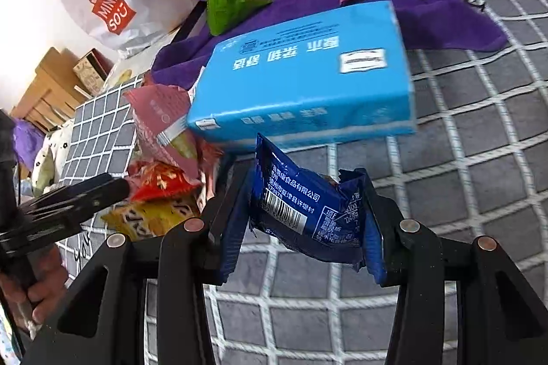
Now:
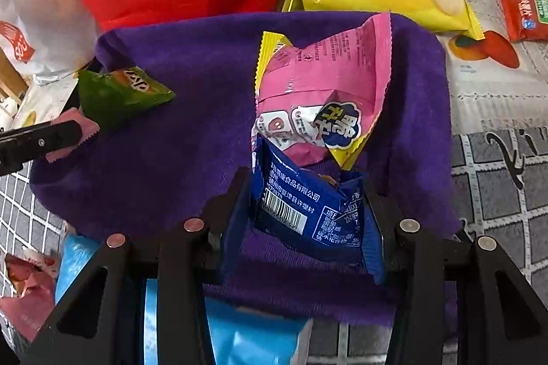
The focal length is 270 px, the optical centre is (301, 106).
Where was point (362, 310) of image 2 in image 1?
[419, 6]
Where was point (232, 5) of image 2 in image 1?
out of view
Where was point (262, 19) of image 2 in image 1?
out of view
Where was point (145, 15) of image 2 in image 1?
out of view
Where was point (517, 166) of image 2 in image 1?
out of view
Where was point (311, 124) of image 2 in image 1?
out of view
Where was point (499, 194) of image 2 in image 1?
out of view
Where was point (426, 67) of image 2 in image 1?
out of view
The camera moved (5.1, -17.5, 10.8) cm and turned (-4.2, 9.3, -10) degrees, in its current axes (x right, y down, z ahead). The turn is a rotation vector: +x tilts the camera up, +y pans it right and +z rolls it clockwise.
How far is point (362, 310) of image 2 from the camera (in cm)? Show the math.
Match in image 1: (419, 6)
Lens distortion: too large to triangulate
Depth by eye ≈ 9.6 cm
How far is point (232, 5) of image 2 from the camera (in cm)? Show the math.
Match in image 1: out of view, so can't triangulate
Depth by eye ≈ 23.4 cm
